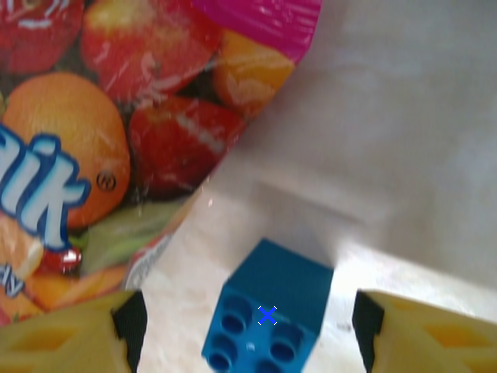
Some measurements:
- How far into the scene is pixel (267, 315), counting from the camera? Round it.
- 9 cm
